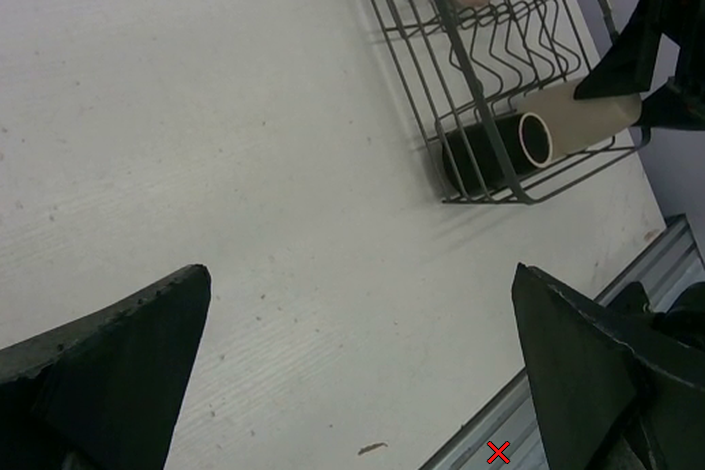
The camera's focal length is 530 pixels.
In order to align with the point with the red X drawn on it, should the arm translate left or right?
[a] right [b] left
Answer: a
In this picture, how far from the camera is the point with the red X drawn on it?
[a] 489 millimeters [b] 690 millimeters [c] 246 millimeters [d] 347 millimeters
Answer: a
